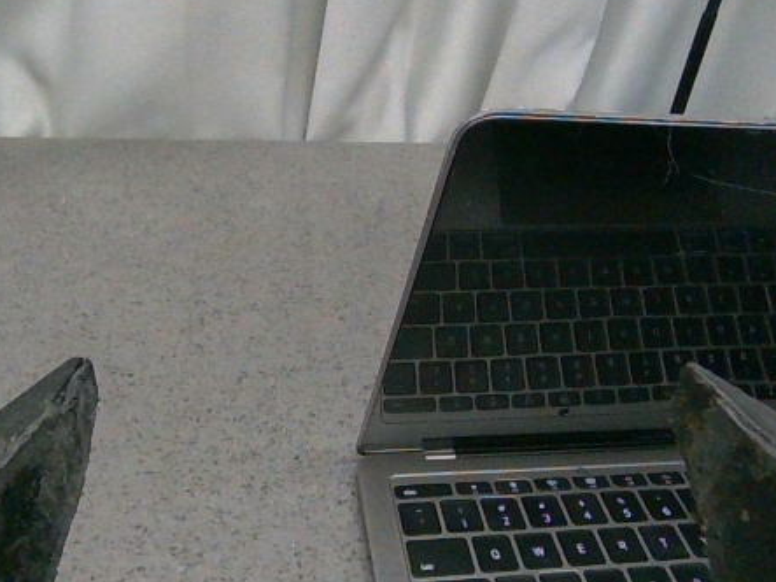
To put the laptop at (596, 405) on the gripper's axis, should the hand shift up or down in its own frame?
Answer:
Down.
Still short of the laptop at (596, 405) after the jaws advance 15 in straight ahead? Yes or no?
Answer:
No.
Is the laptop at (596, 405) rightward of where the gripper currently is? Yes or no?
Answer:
Yes.
